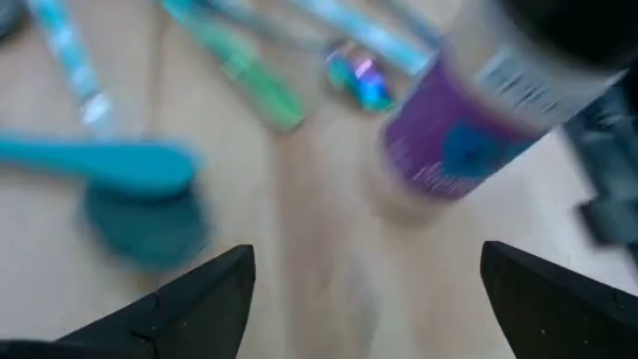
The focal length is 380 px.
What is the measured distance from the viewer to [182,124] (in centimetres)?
15.7

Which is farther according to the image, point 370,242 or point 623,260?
point 623,260

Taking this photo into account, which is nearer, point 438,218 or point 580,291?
point 580,291

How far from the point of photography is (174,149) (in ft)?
0.44

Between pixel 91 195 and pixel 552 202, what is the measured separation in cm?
21.5

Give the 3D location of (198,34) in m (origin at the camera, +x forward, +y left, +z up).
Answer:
(0.184, 0.058, 0.069)

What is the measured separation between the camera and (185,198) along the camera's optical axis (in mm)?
135

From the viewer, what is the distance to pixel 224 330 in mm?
85

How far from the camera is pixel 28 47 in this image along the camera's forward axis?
0.507 ft

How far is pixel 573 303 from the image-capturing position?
69 mm

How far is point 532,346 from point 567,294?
0.062ft

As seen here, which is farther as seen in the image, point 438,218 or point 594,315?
point 438,218

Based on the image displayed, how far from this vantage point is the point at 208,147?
156mm

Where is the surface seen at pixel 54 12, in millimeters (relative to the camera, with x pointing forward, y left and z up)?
(163, 111, 70)

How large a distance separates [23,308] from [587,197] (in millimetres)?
262

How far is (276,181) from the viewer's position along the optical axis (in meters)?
0.16

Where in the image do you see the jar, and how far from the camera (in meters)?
[503,91], 0.097 meters

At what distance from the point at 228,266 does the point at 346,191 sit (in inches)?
3.30
